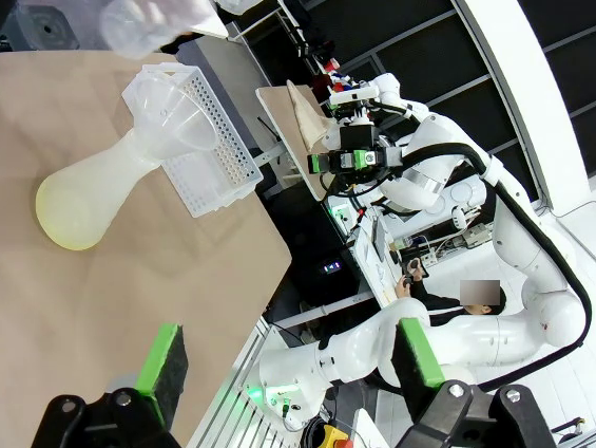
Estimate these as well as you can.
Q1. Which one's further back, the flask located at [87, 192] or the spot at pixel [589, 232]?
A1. The spot at pixel [589, 232] sits farther back.

